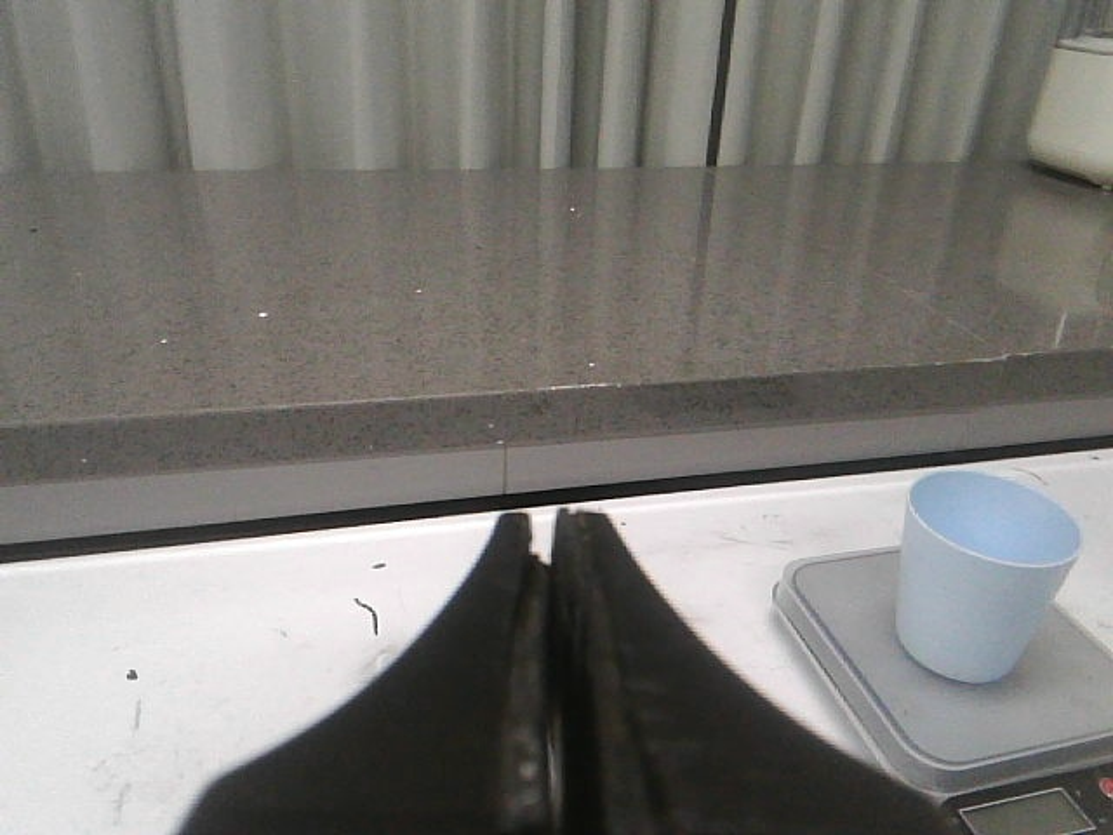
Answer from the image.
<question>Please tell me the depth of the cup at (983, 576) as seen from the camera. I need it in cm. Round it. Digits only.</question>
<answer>38</answer>
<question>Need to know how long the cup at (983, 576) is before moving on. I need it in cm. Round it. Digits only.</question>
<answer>10</answer>
